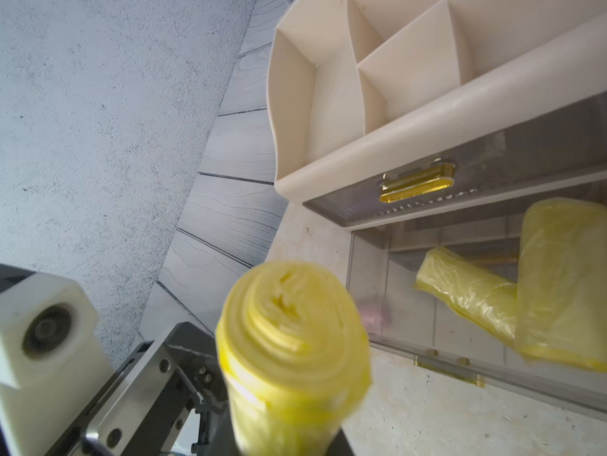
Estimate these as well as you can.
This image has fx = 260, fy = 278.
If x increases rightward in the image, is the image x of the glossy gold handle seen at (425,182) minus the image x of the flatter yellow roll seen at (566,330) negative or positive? negative
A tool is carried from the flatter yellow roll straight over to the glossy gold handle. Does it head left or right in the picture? left
